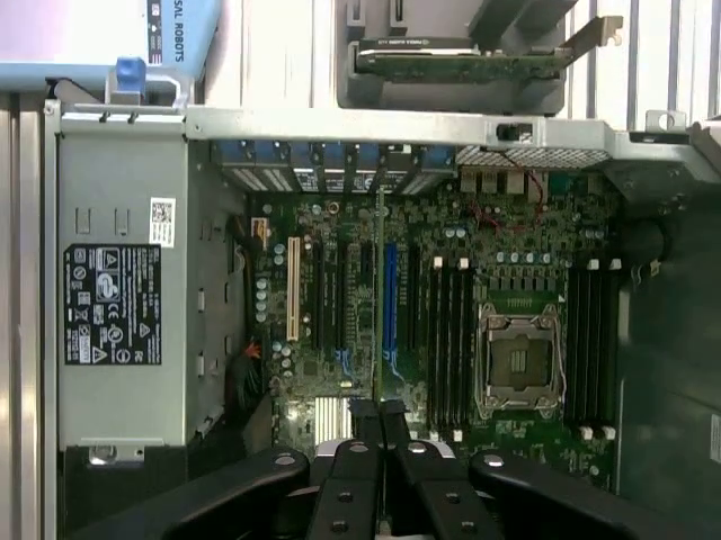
How far is the CPU socket at column 521, row 360 from me, looking through this camera? Roughly is fine. Use a full sentence.
Answer:
The estimated depth of the CPU socket at column 521, row 360 from the camera is 39cm.
How far is the spot at column 180, row 351 from me, looking through this camera? Roughly is fine. Use a full sentence.
Answer:
The estimated depth of the spot at column 180, row 351 from the camera is 24cm.
How far is the ram at column 377, row 293 from me, looking through this camera? Roughly is fine. Use a full sentence.
Answer:
The estimated depth of the ram at column 377, row 293 from the camera is 37cm.
